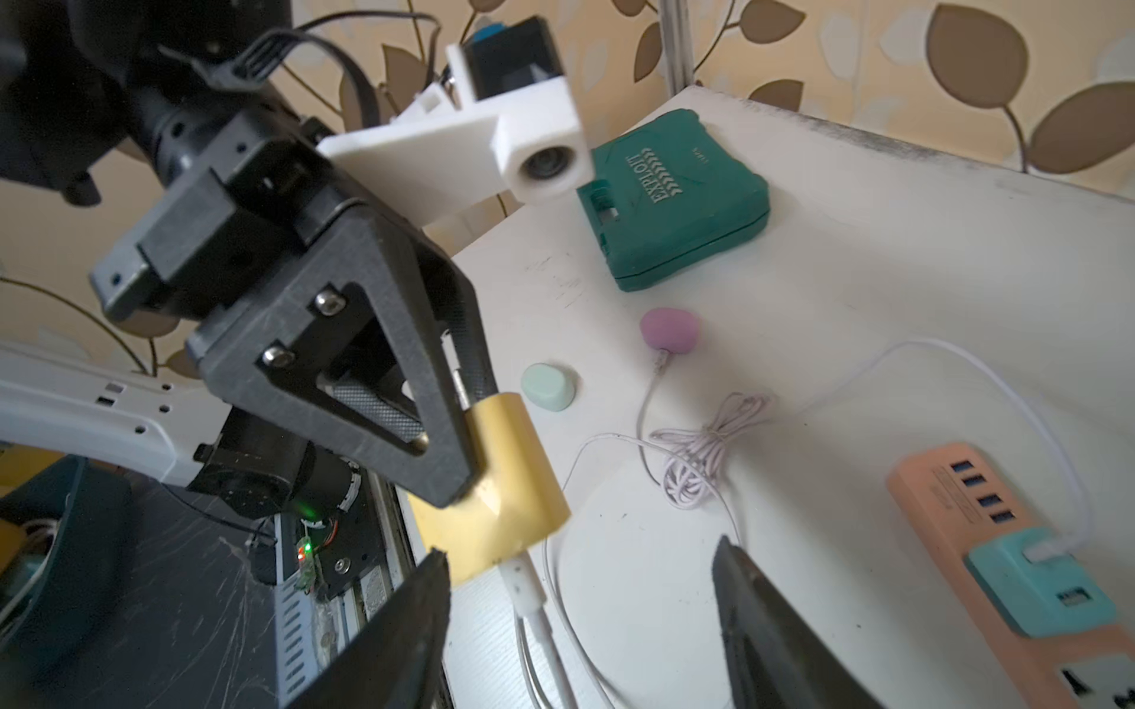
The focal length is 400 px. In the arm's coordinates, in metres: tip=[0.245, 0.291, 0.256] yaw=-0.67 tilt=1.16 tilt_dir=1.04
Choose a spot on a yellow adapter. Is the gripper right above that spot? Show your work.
Yellow adapter: pixel (510, 510)
Going straight down, the gripper lands at: (685, 648)
Offset right in the picture ≈ -0.023 m
Offset up in the picture ≈ 0.018 m
Picture right, in the arm's axes = (cos(yaw), sin(yaw)) = (cos(-0.67), sin(-0.67)) = (0.784, -0.621)
Picture up, in the arm's axes = (-sin(yaw), cos(yaw)) = (0.621, 0.784)
Move = offset right × picture right + offset up × picture up = -0.023 × (0.784, -0.621) + 0.018 × (0.621, 0.784) = (-0.007, 0.028) m
New position = tip + move = (0.245, 0.291) + (-0.007, 0.028) = (0.238, 0.319) m
Length of the move = √((-0.007)² + 0.028²) = 0.029 m
Lined up (within 0.02 m)? 0.029 ≥ 0.02, so no
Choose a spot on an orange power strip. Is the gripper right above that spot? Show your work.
Orange power strip: pixel (963, 518)
Going straight down, the gripper lands at: (685, 648)
Offset right in the picture ≈ 0.181 m
Offset up in the picture ≈ 0.057 m
Picture right, in the arm's axes = (cos(yaw), sin(yaw)) = (cos(-0.67), sin(-0.67)) = (0.784, -0.621)
Picture up, in the arm's axes = (-sin(yaw), cos(yaw)) = (0.621, 0.784)
Move = offset right × picture right + offset up × picture up = 0.181 × (0.784, -0.621) + 0.057 × (0.621, 0.784) = (0.177, -0.068) m
New position = tip + move = (0.245, 0.291) + (0.177, -0.068) = (0.422, 0.223) m
Length of the move = √(0.177² + (-0.068)²) = 0.190 m
Lined up (within 0.02 m)? 0.190 ≥ 0.02, so no
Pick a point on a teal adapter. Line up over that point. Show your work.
Teal adapter: pixel (1046, 597)
Going straight down, the gripper lands at: (685, 648)
Offset right in the picture ≈ 0.189 m
Offset up in the picture ≈ 0.014 m
Picture right, in the arm's axes = (cos(yaw), sin(yaw)) = (cos(-0.67), sin(-0.67)) = (0.784, -0.621)
Picture up, in the arm's axes = (-sin(yaw), cos(yaw)) = (0.621, 0.784)
Move = offset right × picture right + offset up × picture up = 0.189 × (0.784, -0.621) + 0.014 × (0.621, 0.784) = (0.157, -0.106) m
New position = tip + move = (0.245, 0.291) + (0.157, -0.106) = (0.402, 0.185) m
Length of the move = √(0.157² + (-0.106)²) = 0.189 m
Already lined up (within 0.02 m)? 0.189 ≥ 0.02, so no
